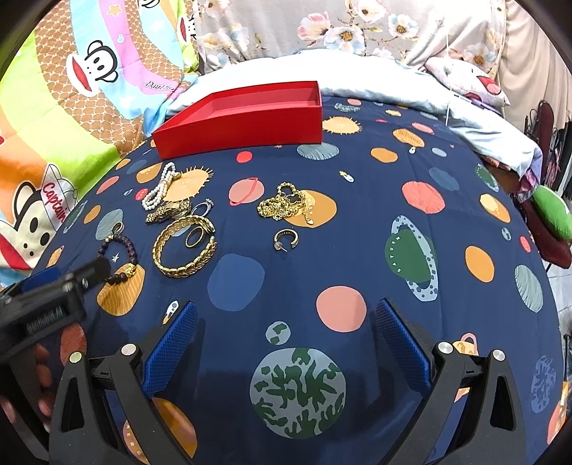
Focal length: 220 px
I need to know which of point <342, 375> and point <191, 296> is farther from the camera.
point <191, 296>
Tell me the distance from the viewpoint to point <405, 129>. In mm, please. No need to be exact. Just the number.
294
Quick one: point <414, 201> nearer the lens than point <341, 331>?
No.
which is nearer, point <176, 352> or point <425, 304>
point <176, 352>
